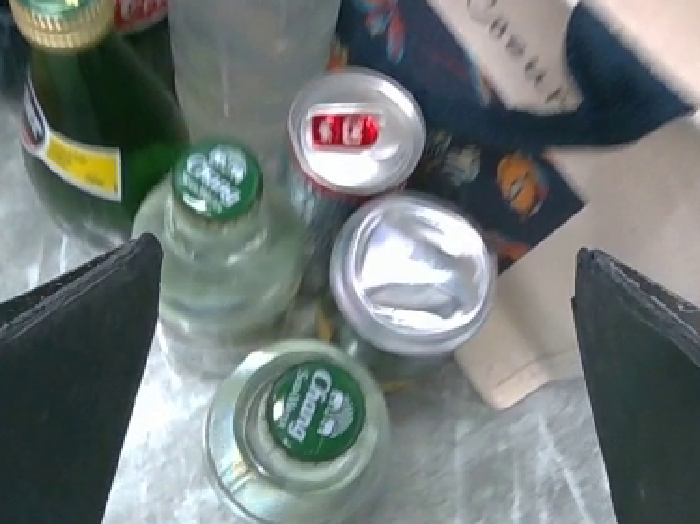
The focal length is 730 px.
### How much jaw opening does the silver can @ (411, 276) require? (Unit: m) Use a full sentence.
Width-wise, the silver can @ (411, 276) comes in at 0.053 metres.

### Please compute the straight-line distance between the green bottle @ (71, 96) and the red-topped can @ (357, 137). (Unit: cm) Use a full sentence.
The straight-line distance between the green bottle @ (71, 96) and the red-topped can @ (357, 137) is 9.9 centimetres.

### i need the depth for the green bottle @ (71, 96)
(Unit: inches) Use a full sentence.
The depth of the green bottle @ (71, 96) is 9.5 inches.

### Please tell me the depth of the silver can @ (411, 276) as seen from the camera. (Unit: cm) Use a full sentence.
The depth of the silver can @ (411, 276) is 23.9 centimetres.

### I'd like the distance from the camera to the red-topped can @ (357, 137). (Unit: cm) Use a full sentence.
In camera coordinates, the red-topped can @ (357, 137) has a depth of 27.3 centimetres.

